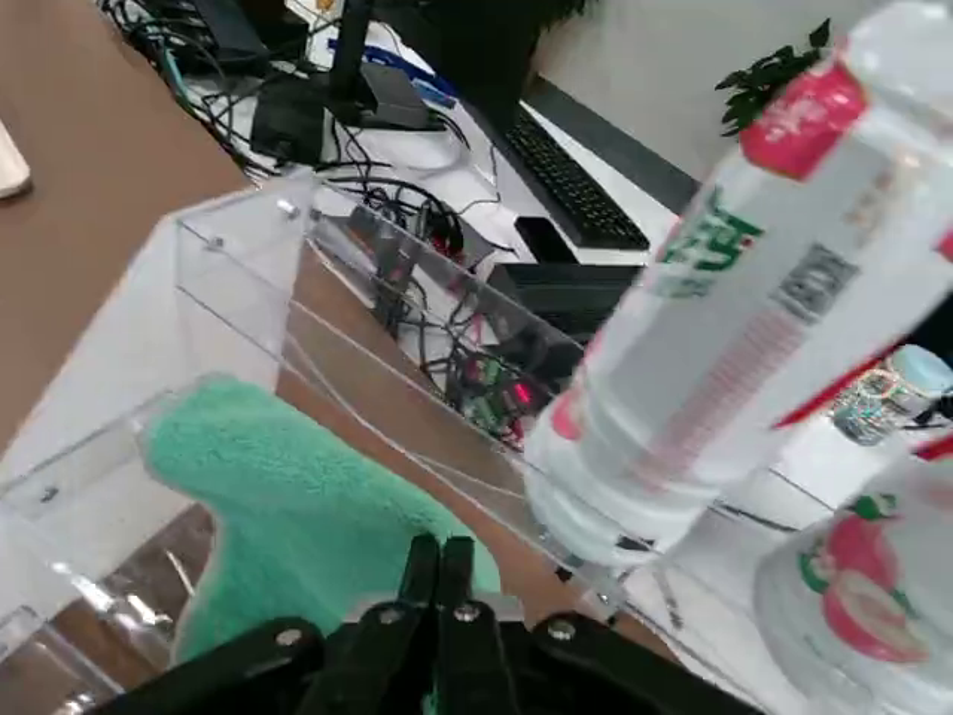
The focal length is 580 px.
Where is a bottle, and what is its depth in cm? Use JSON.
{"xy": [806, 259], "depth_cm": 12.5}
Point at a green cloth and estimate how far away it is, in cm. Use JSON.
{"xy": [316, 522], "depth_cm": 15.9}
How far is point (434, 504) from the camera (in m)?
0.161
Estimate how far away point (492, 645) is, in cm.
9.5
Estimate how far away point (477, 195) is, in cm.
79.9
